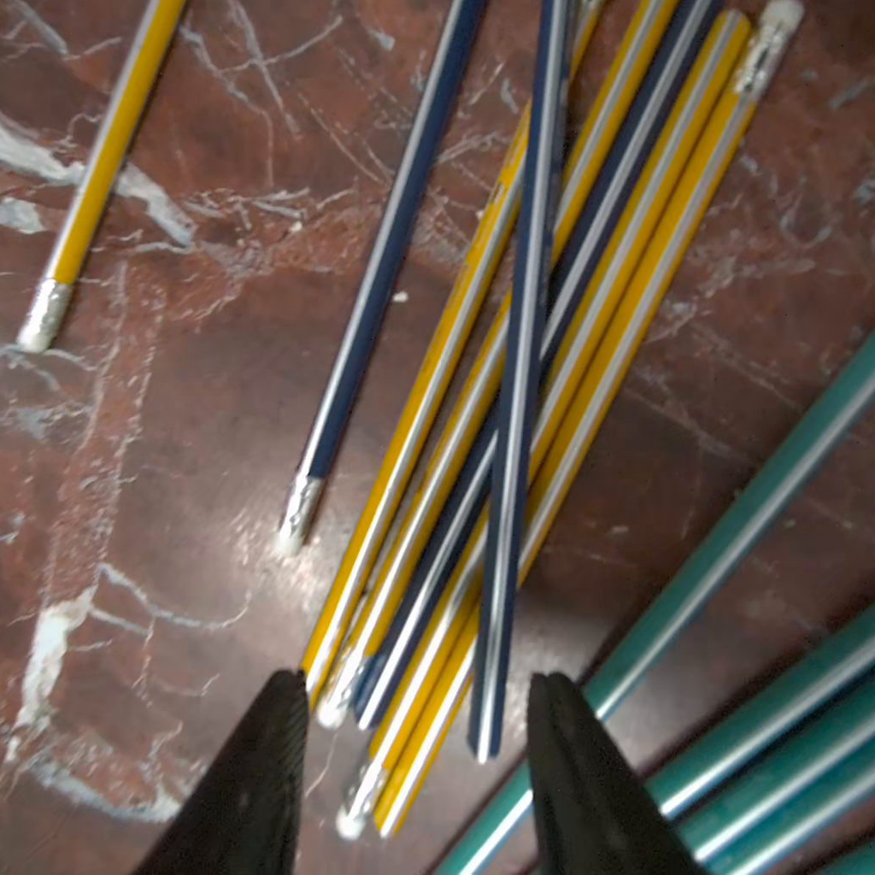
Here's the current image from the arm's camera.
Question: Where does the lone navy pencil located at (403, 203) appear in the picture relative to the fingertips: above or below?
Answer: In the picture, the lone navy pencil located at (403, 203) is above the fingertips.

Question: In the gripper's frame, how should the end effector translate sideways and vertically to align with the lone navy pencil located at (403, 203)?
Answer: The gripper should go 0.4 centimeters to the left and 6.0 centimeters up.

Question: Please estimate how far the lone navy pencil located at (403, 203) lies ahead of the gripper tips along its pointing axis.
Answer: 6.9 centimeters ahead.

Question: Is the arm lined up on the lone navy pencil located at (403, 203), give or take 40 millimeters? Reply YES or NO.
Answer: NO

